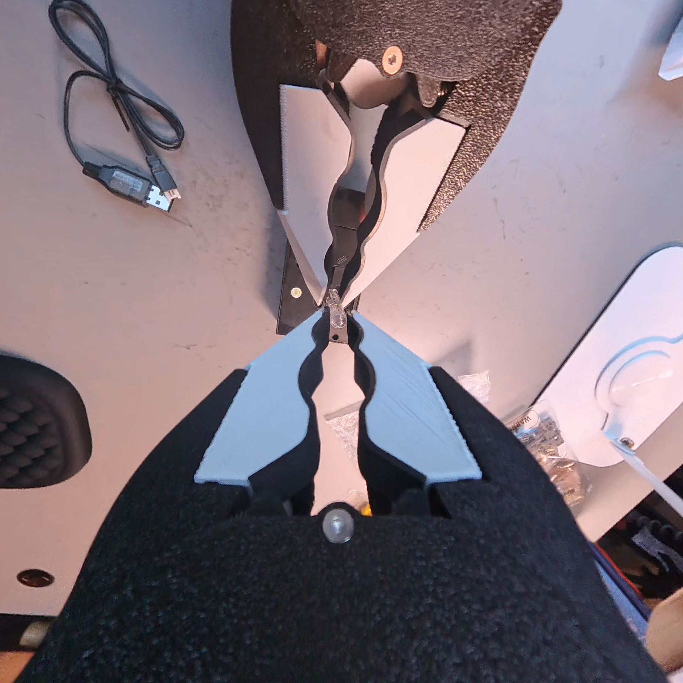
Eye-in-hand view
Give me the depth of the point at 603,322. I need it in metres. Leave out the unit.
0.264
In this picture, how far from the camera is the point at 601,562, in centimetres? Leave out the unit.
31.3
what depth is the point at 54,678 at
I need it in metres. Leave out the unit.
0.039
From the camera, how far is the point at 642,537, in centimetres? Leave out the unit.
150.7
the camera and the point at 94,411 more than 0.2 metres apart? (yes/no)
Yes.
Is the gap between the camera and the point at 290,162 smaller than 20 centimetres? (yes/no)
Yes.
